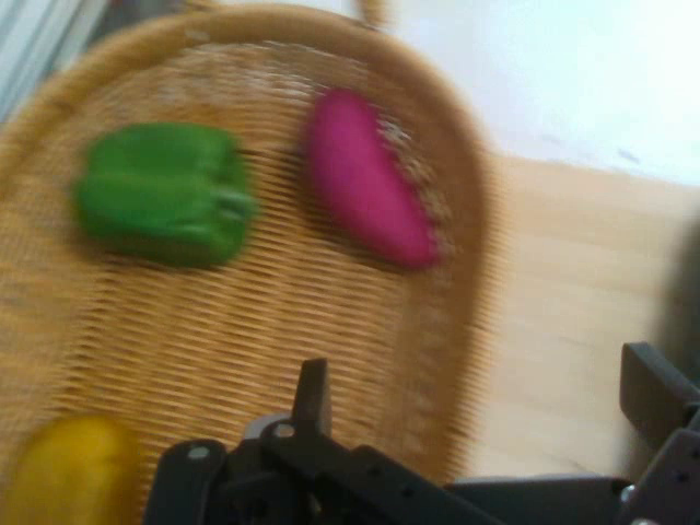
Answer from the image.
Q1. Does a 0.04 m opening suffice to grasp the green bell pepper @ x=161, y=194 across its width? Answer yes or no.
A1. no

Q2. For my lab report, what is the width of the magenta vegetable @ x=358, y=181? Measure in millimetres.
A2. 42 mm

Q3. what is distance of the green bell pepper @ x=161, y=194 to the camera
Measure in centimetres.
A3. 31.1 cm

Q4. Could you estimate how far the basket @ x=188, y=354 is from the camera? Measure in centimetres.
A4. 34.8 cm

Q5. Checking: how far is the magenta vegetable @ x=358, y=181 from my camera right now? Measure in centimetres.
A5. 33.1 cm

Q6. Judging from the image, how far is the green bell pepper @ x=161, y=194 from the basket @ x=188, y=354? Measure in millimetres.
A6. 89 mm

